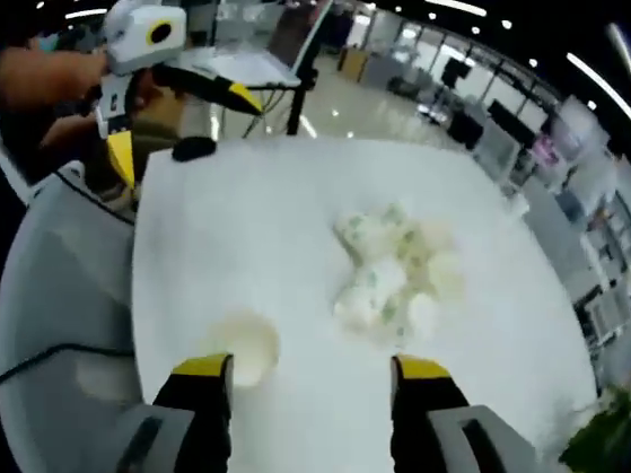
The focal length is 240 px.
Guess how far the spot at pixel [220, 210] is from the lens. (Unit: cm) 37.4
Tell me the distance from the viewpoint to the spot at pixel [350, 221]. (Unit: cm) 35.5
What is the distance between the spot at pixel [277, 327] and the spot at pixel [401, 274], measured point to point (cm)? 17.0
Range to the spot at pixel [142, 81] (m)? 0.171
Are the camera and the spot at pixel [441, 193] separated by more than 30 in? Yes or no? No
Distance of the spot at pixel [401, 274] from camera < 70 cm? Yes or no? Yes
